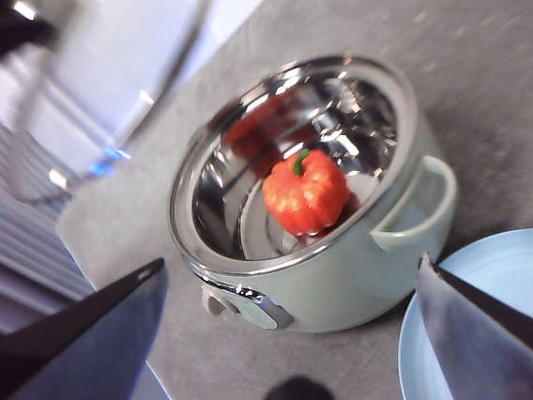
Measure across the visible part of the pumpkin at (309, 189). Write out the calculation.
True span: about 7.4 cm
Opposite edges: (274, 219), (337, 167)
Span in pixels = sqrt((337 - 274)^2 + (219 - 167)^2) = 82 px
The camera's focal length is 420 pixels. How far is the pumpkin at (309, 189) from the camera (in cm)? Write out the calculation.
Distance from the camera = focal length * true span / span in pixels = 420 * 7.4 / 82 = 37.9 cm
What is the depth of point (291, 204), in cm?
36.5
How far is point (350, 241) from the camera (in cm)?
28.2
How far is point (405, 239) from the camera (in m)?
0.27
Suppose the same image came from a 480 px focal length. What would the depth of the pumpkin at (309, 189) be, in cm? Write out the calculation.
Distance from the camera = focal length * true span / span in pixels = 480 * 7.4 / 82 = 43.3 cm
